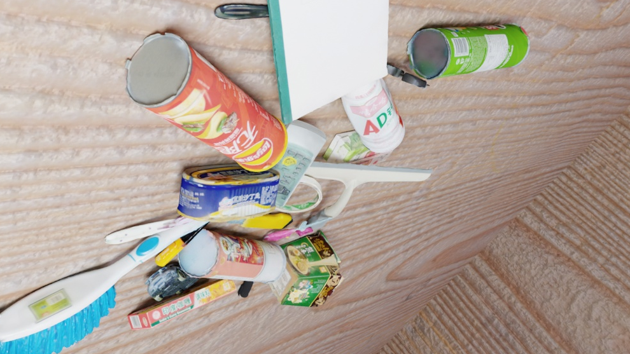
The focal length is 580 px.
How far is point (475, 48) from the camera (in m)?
0.82
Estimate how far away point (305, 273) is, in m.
1.05
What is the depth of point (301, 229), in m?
0.98
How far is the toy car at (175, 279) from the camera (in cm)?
86.7
